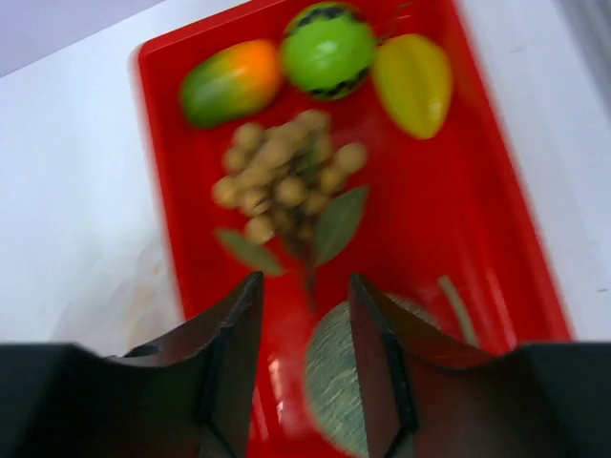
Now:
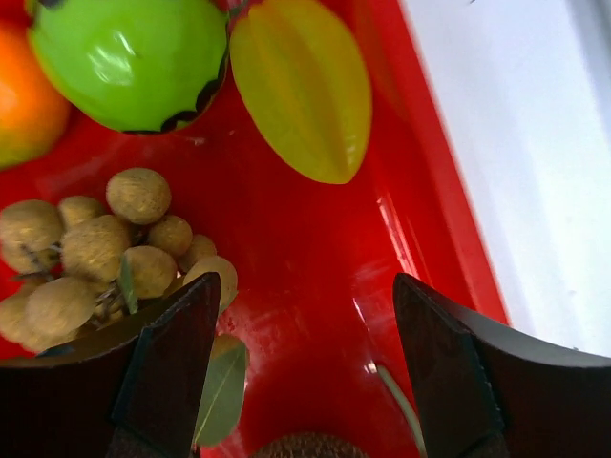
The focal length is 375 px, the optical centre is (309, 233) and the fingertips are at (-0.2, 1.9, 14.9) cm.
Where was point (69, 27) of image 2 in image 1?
[309, 34]
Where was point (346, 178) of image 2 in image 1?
[428, 135]
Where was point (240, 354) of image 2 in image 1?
[360, 195]
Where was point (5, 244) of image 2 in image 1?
[232, 145]
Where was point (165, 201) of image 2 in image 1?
[327, 128]
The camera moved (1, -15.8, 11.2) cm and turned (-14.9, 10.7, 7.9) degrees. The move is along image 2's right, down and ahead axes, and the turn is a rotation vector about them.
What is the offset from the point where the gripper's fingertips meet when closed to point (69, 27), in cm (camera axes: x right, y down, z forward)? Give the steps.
Same point in image 1: (309, 34)
Lens distortion: small
Without the rotation = (309, 34) rotated by (14.9, -10.7, -7.9) degrees = (188, -115)
Shift in y = -115 − 27 = -142 px
Pixels from centre = -115 − 233 = -348 px
Depth = (focal length × move down − pixels from centre × move ahead) / shift = (375 × (-15.8) − (-348) × 11.2) / (-142) = (-5925 − (-3897.6)) / (-142) = -2027.4 / (-142) = 14.3 cm
Right of the camera ≈ -9.3 cm
Down from the camera ≈ -8.0 cm
Offset = (right, down, depth) − fingertips = (-9.3, -8.0, 14.3) − (-0.2, 1.9, 14.9) = (-9.1, -9.9, -0.6) cm
Would closing now pinch that exact spot? no
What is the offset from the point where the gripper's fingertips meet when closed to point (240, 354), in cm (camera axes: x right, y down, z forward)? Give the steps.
Same point in image 1: (360, 195)
Lens distortion: small
Without the rotation = (360, 195) rotated by (14.9, -10.7, -7.9) degrees = (277, 90)
Shift in y = 90 − 354 = -264 px
Pixels from centre = 90 − 233 = -143 px
Depth = (focal length × move down − pixels from centre × move ahead) / shift = (375 × (-15.8) − (-143) × 11.2) / (-264) = (-5925 − (-1601.6)) / (-264) = -4323.4 / (-264) = 16.4 cm
Right of the camera = (x − centre x) × depth / focal length = (240 − 309) × 16.4 / 375 = -3.0 cm
Down from the camera = (y − centre y) × depth / focal length = (354 − 233) × 16.4 / 375 = 5.3 cm
Offset = (right, down, depth) − fingertips = (-3.0, 5.3, 16.4) − (-0.2, 1.9, 14.9) = (-2.8, 3.4, 1.5) cm
Would closing now pinch that exact spot? no
